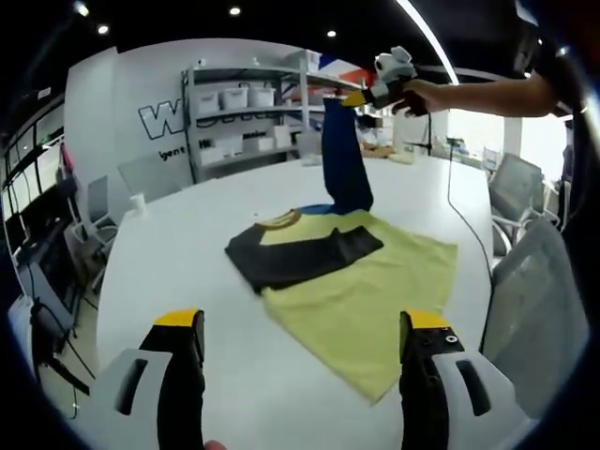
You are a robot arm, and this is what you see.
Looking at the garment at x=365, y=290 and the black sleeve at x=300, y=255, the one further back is the black sleeve.
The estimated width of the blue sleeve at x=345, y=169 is 8.7 cm.
